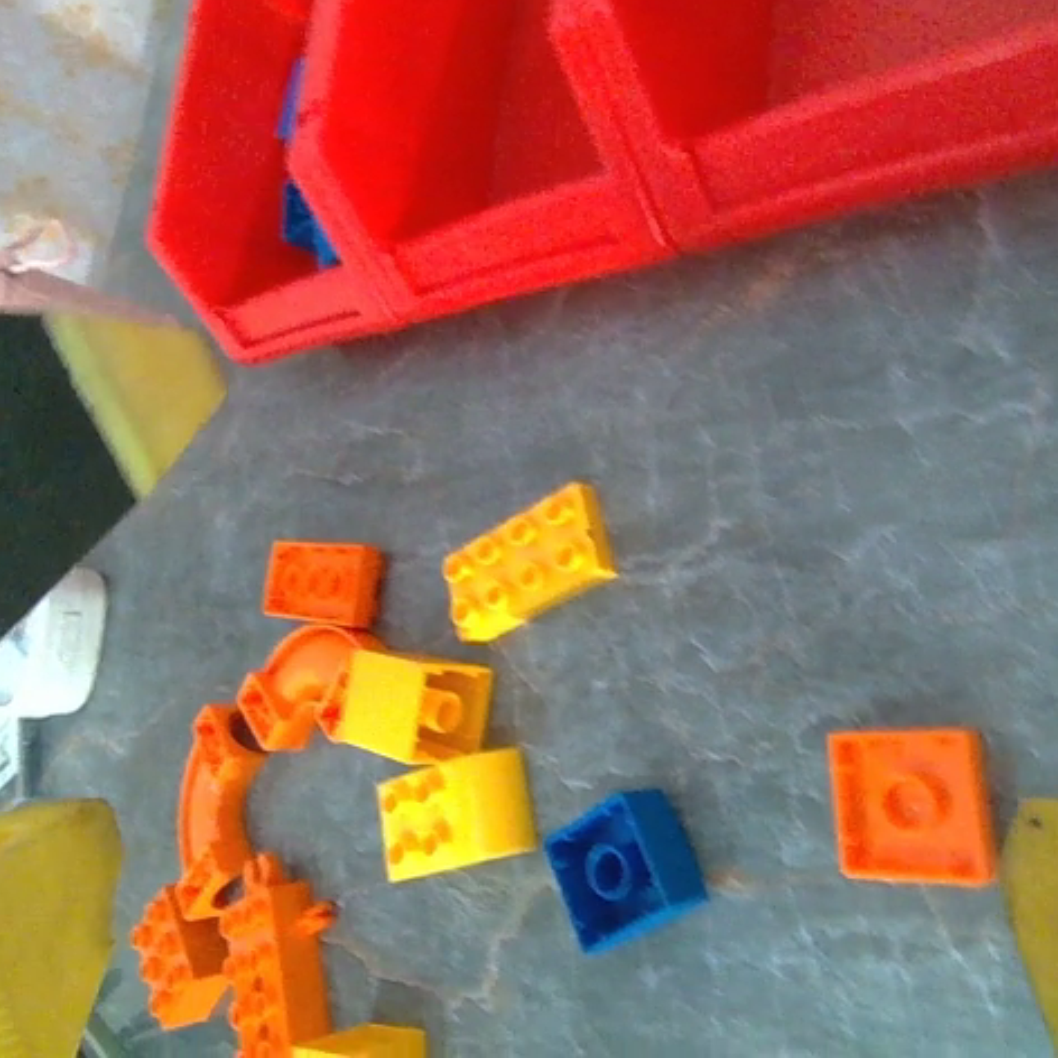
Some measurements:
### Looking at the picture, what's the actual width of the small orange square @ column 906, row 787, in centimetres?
Somewhere near 3.2 cm.

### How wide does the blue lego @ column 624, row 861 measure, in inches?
Approximately 1.4 in.

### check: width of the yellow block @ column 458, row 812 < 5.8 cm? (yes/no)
Yes

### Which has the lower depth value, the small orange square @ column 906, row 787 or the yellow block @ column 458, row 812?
The small orange square is in front.

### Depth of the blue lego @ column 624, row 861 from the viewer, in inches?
Roughly 9.0 in from the viewpoint.

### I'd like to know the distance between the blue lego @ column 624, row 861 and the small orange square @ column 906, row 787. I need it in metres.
0.075 m or so.

